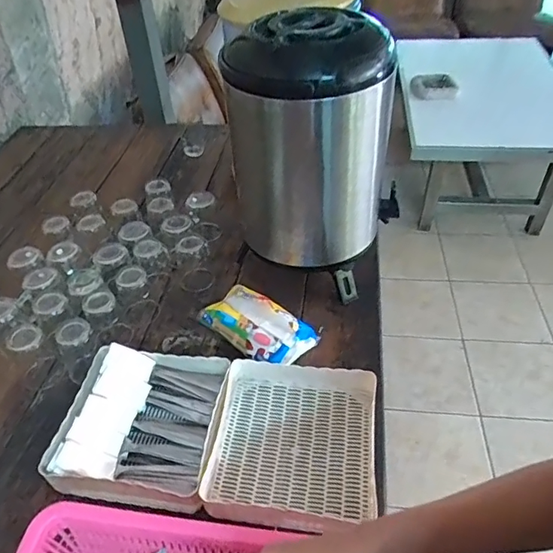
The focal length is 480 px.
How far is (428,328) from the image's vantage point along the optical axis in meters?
1.790

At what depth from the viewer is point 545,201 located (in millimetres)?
1972

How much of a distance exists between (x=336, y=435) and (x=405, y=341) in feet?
3.274

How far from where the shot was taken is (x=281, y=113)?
25.38 inches

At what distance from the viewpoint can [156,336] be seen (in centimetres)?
83.0

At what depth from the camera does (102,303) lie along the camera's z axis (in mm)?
773

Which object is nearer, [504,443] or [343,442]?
[343,442]

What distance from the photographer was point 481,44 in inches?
90.95

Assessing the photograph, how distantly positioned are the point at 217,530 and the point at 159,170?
0.983m

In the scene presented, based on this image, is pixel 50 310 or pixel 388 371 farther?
pixel 388 371

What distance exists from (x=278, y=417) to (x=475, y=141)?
7.968 ft

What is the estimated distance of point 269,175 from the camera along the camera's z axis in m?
0.742

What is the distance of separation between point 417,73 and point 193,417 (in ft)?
6.263

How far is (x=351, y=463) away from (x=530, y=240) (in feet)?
5.485

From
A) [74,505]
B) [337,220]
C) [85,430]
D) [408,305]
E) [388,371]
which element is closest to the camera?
[74,505]

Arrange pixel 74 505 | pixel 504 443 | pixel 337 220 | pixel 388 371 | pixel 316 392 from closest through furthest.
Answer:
1. pixel 74 505
2. pixel 316 392
3. pixel 337 220
4. pixel 504 443
5. pixel 388 371

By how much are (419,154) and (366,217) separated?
1.050m

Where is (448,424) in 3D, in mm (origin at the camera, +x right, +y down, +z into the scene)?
(522, 451, 1469)

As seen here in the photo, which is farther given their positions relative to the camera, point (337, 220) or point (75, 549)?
point (337, 220)

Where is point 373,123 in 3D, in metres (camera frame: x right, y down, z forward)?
(0.139, -0.221, 0.704)

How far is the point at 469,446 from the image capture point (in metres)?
1.436

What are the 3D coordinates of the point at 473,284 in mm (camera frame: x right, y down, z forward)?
(735, 29, 1825)

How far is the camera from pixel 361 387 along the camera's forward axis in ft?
2.300
